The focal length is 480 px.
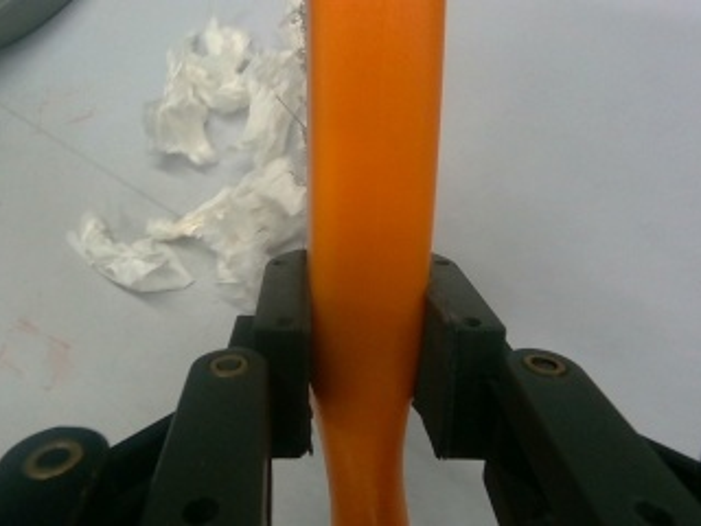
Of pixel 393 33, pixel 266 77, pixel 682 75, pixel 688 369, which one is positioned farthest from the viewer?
pixel 266 77

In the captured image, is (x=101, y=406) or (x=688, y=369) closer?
(x=688, y=369)

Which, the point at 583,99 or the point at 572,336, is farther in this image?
the point at 583,99

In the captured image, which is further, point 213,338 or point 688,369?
point 213,338

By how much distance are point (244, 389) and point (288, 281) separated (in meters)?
0.031

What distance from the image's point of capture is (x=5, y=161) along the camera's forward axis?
285 millimetres

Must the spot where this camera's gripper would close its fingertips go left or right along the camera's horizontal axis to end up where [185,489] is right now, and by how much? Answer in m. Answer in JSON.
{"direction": "left", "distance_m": 0.017}

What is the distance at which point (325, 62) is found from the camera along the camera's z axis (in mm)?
77

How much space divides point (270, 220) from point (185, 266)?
0.158 ft

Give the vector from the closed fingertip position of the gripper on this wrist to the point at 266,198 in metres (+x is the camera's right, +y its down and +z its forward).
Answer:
(-0.042, -0.038, 0.117)

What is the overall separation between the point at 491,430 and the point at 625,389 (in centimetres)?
12.1

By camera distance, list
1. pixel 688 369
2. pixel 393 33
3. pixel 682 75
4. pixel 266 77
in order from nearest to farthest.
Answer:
pixel 393 33 < pixel 688 369 < pixel 682 75 < pixel 266 77

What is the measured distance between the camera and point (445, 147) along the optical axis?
0.216m

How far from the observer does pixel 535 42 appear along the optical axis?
0.725 ft

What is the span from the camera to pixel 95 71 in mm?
288

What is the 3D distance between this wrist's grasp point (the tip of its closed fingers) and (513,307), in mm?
100

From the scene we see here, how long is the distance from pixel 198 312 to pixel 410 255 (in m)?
0.161

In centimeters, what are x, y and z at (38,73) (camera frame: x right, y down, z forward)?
(-20.9, -12.7, 30.2)

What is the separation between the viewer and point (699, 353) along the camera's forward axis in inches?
6.74

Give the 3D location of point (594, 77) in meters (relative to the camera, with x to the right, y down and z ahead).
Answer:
(0.103, -0.079, 0.210)

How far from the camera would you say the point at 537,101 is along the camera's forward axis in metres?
0.212

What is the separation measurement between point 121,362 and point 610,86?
0.252 meters

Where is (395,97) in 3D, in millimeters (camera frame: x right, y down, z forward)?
(7, -26, 77)

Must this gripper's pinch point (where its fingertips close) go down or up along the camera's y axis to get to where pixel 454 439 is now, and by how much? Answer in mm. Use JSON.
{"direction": "down", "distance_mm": 23}

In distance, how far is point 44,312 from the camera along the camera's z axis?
9.52 inches

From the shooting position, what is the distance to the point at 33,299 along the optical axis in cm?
24.6
